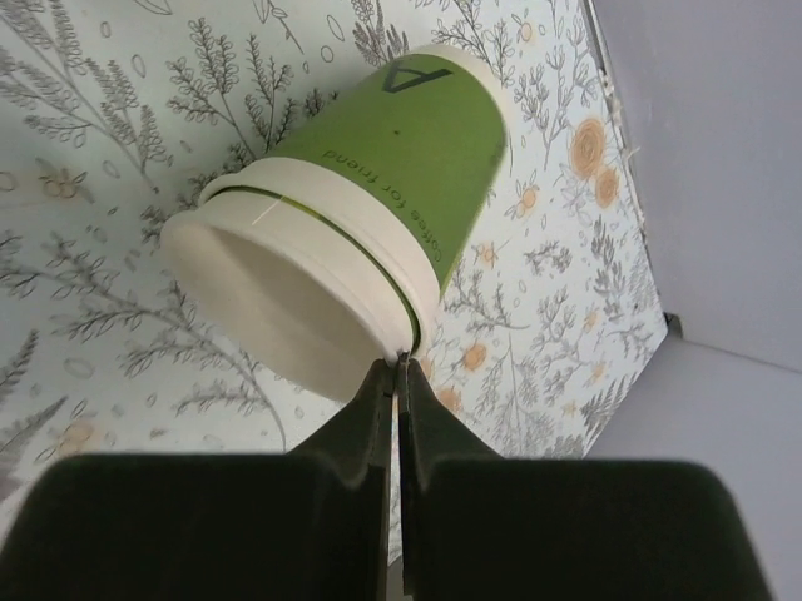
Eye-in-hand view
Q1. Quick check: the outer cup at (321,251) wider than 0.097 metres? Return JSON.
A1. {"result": false}

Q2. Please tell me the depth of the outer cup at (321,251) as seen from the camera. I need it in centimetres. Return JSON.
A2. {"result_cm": 12.5}

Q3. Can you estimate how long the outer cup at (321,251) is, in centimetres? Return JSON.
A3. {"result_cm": 13.4}

